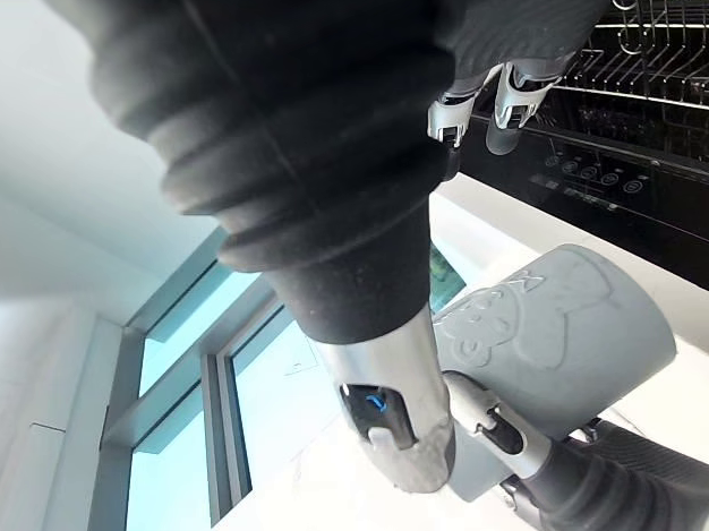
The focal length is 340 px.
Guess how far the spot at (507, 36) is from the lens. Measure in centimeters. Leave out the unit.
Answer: 9.1
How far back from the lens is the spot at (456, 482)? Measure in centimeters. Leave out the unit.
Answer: 16.1
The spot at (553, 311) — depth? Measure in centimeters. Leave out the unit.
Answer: 16.0
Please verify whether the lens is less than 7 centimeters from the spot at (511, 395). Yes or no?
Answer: No
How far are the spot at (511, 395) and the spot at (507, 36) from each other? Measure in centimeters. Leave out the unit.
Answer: 14.0
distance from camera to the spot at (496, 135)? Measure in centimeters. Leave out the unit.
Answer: 19.3
